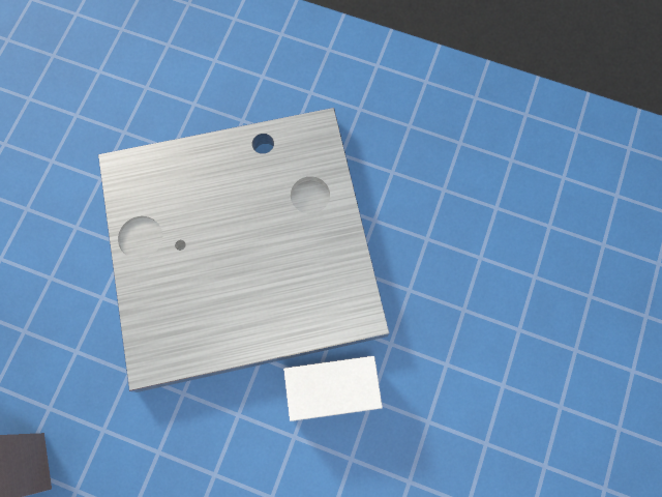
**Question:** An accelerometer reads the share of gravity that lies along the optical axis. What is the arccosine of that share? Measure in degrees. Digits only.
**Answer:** 15

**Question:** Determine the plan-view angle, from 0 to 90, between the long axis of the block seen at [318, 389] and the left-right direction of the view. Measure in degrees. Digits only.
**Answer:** 8

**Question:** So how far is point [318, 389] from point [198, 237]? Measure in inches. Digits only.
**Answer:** 5

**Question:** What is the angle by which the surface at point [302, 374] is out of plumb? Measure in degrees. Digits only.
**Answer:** 90

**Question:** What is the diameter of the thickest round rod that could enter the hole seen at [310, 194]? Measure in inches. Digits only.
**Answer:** 1

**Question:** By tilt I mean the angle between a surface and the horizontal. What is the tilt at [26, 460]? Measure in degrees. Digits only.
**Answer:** 90

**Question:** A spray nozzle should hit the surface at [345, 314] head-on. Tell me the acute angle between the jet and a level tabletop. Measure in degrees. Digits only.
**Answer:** 90

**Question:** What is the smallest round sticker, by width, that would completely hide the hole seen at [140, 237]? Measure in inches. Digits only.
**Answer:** 1

